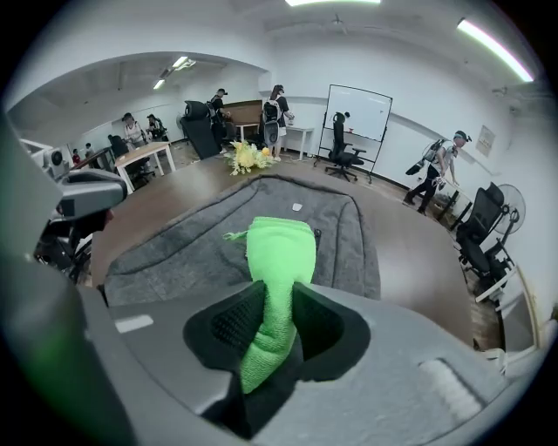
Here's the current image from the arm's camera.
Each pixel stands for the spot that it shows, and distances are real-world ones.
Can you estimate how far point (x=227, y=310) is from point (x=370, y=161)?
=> approx 3108mm
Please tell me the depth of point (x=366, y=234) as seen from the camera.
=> It's roughly 206mm from the lens.
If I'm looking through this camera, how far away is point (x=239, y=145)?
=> It's about 544mm away.
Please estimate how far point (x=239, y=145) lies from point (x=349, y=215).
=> About 549mm.
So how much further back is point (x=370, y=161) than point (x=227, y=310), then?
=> Looks like 2178mm.
